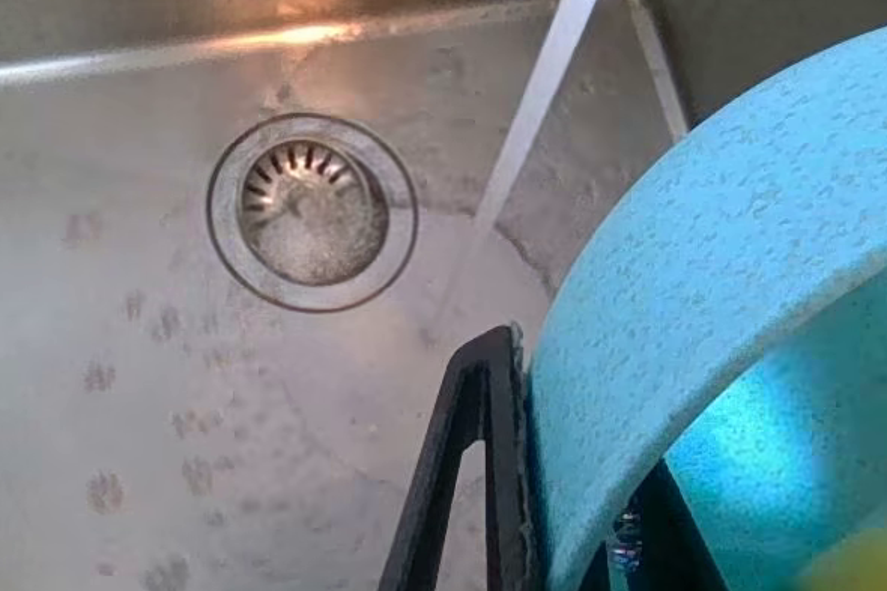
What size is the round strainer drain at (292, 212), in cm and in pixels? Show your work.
Real size: about 11.2 cm
Edges: (208, 212), (414, 212)
Size in pixels = 414 - 208 = 206 px
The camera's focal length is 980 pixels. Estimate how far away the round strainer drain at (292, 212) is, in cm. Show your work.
Depth = focal length * real size / size in pixels = 980 * 11.2 / 206 = 53.3 cm
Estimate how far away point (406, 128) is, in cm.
55.4
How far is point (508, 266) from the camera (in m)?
0.555
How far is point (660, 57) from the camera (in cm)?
59.2
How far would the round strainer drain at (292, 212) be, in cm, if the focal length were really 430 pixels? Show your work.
Depth = focal length * real size / size in pixels = 430 * 11.2 / 206 = 23.4 cm
